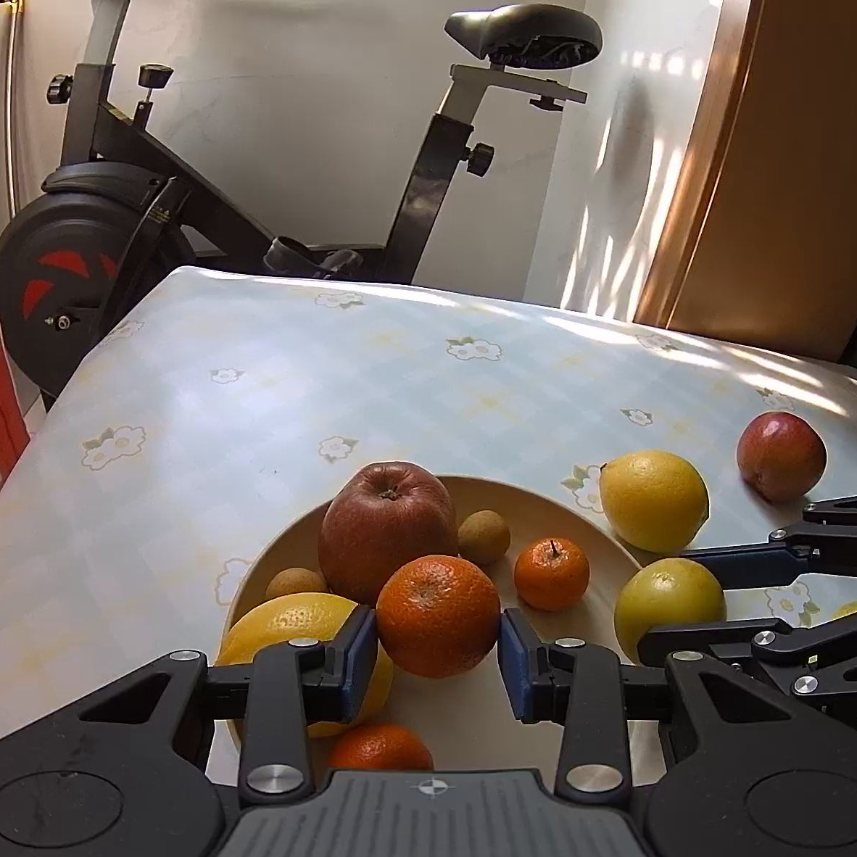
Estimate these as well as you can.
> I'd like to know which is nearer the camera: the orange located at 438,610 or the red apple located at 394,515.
The orange.
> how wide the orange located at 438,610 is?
3.4 cm.
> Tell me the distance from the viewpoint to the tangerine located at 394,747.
16.8 cm.
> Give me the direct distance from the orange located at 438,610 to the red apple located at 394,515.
7.4 cm.
